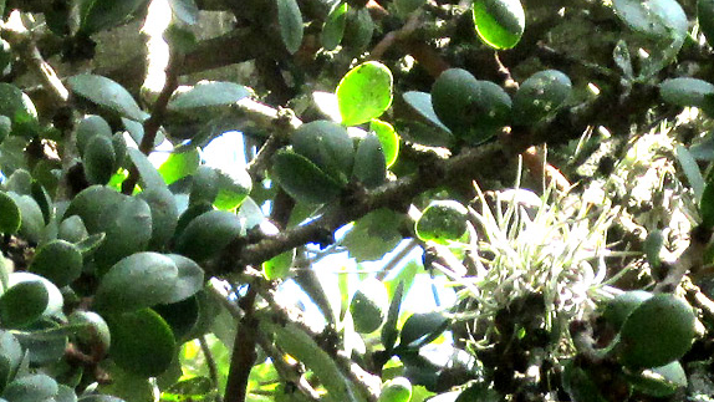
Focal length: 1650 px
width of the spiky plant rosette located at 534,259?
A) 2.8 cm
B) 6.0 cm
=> B
